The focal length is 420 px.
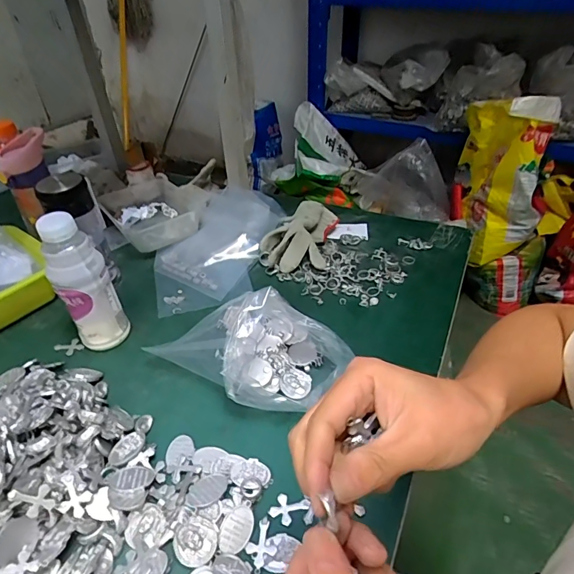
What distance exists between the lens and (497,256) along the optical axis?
1.53 meters

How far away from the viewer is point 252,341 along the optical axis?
1.874 ft

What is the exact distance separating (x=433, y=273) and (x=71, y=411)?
559 mm

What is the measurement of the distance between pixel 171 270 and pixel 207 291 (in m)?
0.09

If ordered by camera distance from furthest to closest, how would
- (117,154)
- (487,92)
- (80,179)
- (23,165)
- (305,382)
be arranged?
(487,92) > (117,154) > (23,165) > (80,179) > (305,382)

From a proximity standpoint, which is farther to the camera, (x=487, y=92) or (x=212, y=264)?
(x=487, y=92)

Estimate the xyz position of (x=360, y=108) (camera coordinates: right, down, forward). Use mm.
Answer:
(325, -793, 1848)

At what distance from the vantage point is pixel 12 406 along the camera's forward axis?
43.9 cm

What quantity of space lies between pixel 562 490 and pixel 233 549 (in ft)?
3.69

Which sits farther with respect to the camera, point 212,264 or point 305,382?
point 212,264

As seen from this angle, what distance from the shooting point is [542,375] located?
12.78 inches

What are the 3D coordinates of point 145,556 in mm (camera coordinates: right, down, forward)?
(-128, 243, 376)

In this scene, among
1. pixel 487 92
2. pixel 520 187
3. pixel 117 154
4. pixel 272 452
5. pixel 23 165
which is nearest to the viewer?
pixel 272 452

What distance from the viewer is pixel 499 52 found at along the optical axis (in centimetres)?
144.1

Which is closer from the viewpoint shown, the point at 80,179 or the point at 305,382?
the point at 305,382

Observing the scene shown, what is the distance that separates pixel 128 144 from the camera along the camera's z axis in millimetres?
2332

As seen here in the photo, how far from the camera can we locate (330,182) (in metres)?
1.72

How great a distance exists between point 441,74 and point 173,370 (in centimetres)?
157.0

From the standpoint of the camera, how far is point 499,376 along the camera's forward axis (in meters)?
0.27

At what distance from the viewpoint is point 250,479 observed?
16.90 inches

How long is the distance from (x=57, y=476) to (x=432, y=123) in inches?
69.99

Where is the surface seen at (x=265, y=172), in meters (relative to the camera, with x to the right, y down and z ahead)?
(-0.124, -0.649, 2.359)

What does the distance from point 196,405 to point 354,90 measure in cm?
167.4
